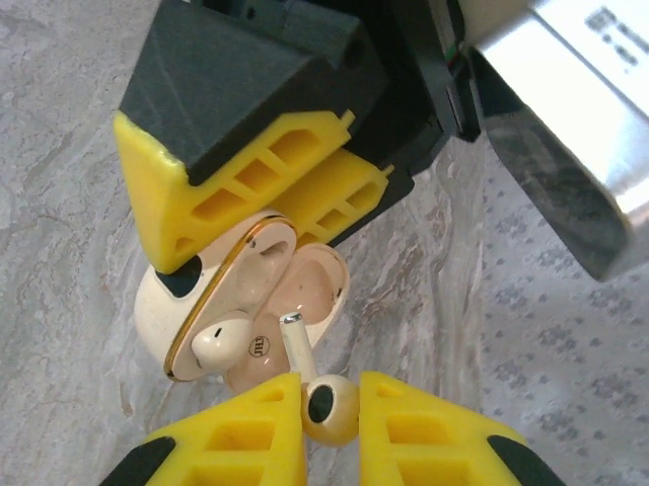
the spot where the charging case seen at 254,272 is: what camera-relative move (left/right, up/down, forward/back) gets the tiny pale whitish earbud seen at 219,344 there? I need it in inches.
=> 0.3 to the right, then 0.7 up, then 0.3 forward
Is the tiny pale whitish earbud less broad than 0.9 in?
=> yes
